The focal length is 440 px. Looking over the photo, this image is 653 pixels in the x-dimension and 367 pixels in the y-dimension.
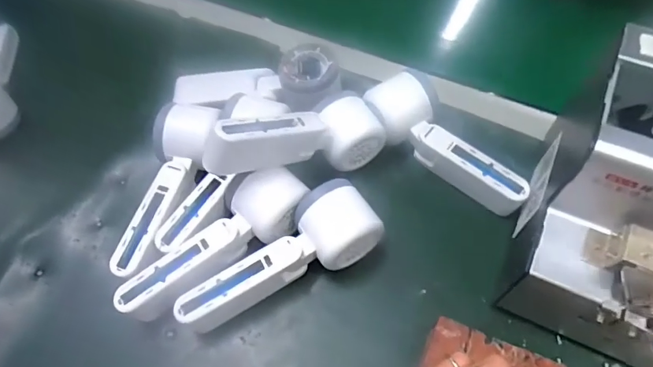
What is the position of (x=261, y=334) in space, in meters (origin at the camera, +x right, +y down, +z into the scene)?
(-0.051, 0.119, 0.350)

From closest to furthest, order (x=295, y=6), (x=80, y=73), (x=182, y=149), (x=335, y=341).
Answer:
(x=335, y=341) < (x=182, y=149) < (x=80, y=73) < (x=295, y=6)

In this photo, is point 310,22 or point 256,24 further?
point 310,22

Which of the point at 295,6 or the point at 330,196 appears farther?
the point at 295,6

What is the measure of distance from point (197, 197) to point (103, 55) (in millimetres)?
359

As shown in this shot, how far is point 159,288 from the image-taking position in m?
0.328

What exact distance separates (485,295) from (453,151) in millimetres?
122

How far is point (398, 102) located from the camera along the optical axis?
0.396 metres

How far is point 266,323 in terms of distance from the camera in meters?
0.354

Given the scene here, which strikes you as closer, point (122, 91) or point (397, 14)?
point (122, 91)

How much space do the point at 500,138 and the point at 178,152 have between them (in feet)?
0.995

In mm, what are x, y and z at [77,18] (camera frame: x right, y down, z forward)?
(-319, -212, 569)

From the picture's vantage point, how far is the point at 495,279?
1.193 feet

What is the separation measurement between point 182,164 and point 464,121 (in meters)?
0.265

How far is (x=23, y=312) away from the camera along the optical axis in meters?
0.346

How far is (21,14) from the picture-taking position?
515 millimetres

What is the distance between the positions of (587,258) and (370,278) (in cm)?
15.8

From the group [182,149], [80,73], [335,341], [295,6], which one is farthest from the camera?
[295,6]

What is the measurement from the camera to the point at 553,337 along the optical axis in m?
0.340

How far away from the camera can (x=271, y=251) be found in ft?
1.100

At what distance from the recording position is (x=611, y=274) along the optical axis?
280 mm

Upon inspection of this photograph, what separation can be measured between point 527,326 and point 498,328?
0.023m

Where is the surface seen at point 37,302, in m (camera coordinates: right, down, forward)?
(-0.227, 0.093, 0.350)
